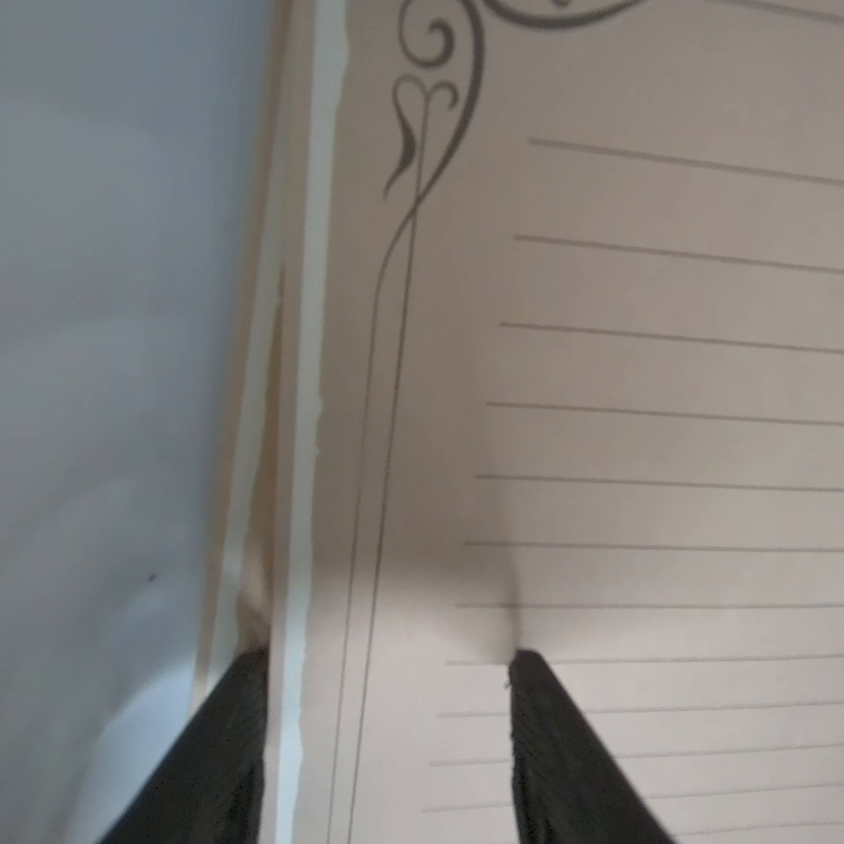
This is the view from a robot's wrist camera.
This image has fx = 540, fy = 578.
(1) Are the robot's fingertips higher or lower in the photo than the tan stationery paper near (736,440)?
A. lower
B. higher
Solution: A
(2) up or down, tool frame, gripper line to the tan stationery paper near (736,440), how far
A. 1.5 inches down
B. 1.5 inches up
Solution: B
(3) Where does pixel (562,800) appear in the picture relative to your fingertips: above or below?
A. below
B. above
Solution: A
